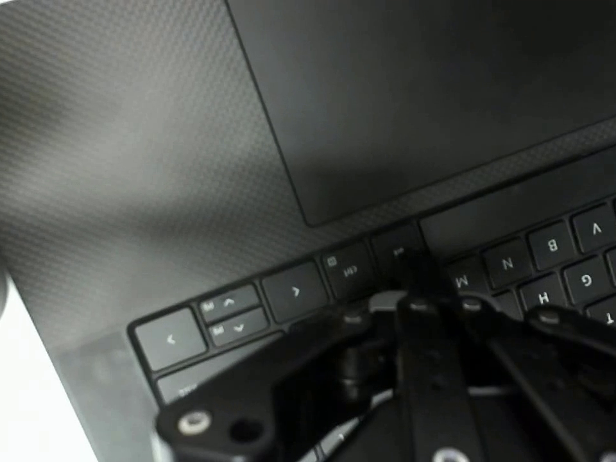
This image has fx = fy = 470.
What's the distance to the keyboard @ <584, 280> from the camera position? Approximately 7.0 in.
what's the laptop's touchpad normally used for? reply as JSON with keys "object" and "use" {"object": "touchpad", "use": "moving the cursor and clicking"}
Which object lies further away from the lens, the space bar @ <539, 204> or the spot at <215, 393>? The space bar @ <539, 204>.
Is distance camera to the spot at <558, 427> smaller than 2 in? Nope.
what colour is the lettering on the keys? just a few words white or light grey
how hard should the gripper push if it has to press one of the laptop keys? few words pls lightly, straight down
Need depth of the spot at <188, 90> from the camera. Approximately 6.1 in.
